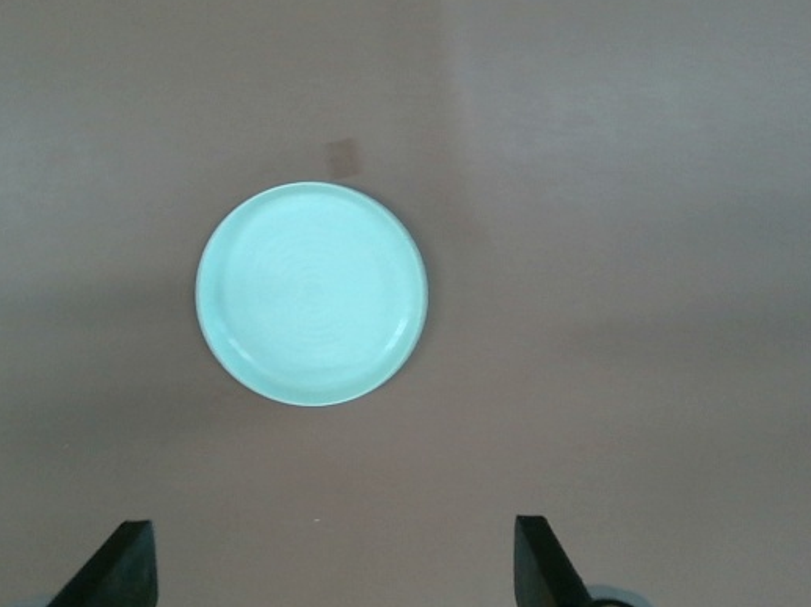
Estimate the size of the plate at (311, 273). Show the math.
True span: about 19.1 cm
Opposite edges: (196, 294), (427, 294)
Apparent span = 427 - 196 = 231 px
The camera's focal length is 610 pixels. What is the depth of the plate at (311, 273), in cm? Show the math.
Distance from the camera = focal length * true span / apparent span = 610 * 19.1 / 231 = 50.4 cm
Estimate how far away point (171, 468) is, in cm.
53.7
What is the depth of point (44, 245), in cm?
49.8
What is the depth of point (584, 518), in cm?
55.9
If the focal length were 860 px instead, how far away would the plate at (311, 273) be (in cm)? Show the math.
Distance from the camera = focal length * true span / apparent span = 860 * 19.1 / 231 = 71.1 cm
